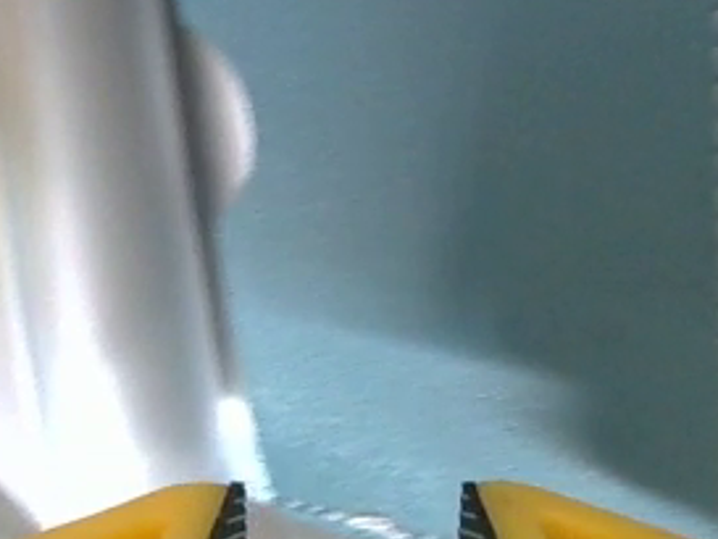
Operator: In this picture, how far from the camera is point 645,6? Reply in plain English.
Robot: The estimated depth of point 645,6 from the camera is 3.4 inches.
Operator: Can you tell if point 40,203 is closer to the camera than point 287,537? True or false?
Robot: True.
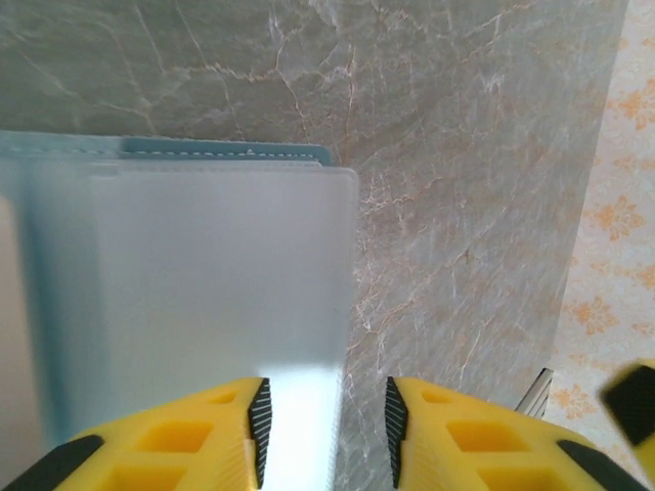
Operator: In this picture, how far from the camera is point 295,104? Reply in plain English.
Robot: The estimated depth of point 295,104 from the camera is 4.7 inches.
Operator: Can you tell if point 186,417 is closer to the camera than point 585,198? True or false?
Robot: True.
